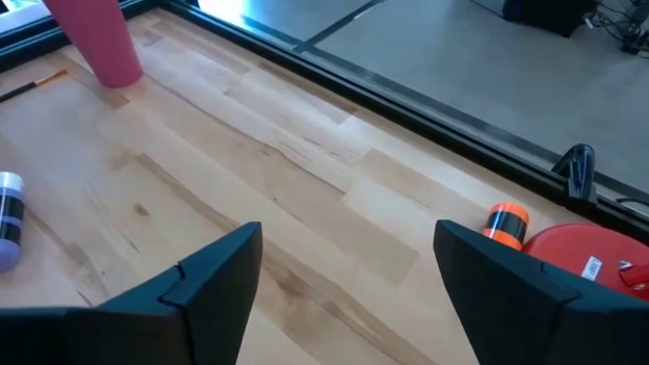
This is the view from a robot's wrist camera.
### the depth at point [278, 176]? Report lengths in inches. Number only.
14.7

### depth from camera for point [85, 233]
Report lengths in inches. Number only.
13.0

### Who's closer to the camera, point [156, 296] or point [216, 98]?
point [156, 296]

